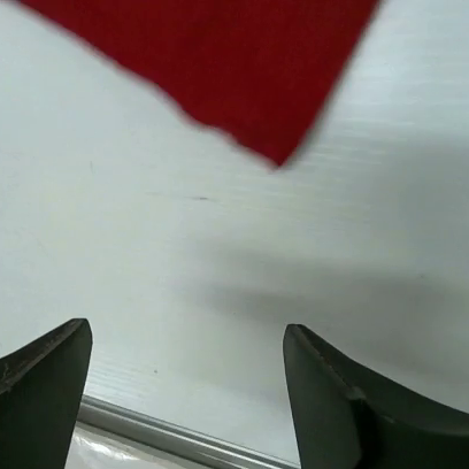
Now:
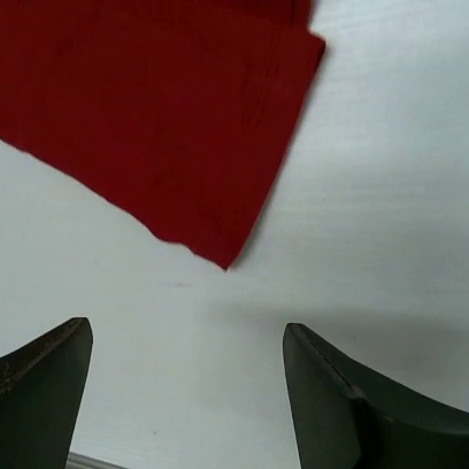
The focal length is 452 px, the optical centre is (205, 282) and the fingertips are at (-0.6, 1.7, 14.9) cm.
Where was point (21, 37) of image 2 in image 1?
out of view
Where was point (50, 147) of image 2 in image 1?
out of view
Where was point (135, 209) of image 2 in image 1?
[160, 77]
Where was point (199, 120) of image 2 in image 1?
out of view
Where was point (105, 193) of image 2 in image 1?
[117, 54]
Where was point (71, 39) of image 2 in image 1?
out of view
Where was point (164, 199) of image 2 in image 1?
[201, 64]
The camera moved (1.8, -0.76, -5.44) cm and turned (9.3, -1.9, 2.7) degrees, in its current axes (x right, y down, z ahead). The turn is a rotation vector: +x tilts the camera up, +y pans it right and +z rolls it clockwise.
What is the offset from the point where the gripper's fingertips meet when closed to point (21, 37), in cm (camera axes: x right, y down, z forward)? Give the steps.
Match in image 1: out of view, so can't triangulate
Estimated depth ≈ 25.5 cm
Right of the camera ≈ -10.5 cm
Down from the camera ≈ -14.1 cm
From the fingertips = (right, down, depth) - fingertips = (-10.5, -14.1, 25.5) - (-0.6, 1.7, 14.9) = (-9.9, -15.8, 10.6) cm
Is that point where the fingertips would close? no
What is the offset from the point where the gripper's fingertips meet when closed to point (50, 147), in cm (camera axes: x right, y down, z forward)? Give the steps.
Match in image 1: out of view, so can't triangulate
Estimated depth ≈ 26.7 cm
Right of the camera = (x - centre x) · depth / focal length = (50 - 205) · 26.7 / 452 = -9.2 cm
Down from the camera = (y - centre y) · depth / focal length = (147 - 282) · 26.7 / 452 = -8.0 cm
From the fingertips = (right, down, depth) - fingertips = (-9.2, -8.0, 26.7) - (-0.6, 1.7, 14.9) = (-8.6, -9.7, 11.8) cm
Is that point where the fingertips would close? no
